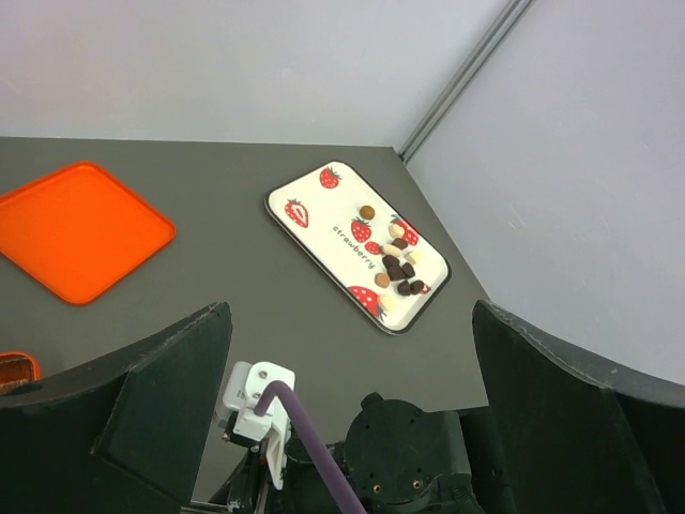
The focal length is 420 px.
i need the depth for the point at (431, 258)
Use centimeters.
88.3 centimeters
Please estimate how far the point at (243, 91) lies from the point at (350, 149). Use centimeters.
32.2 centimeters
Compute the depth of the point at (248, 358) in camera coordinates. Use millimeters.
583 millimeters
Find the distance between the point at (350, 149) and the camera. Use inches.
38.9 inches
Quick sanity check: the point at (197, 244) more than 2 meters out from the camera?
No
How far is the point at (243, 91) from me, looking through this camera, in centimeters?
72.9 centimeters
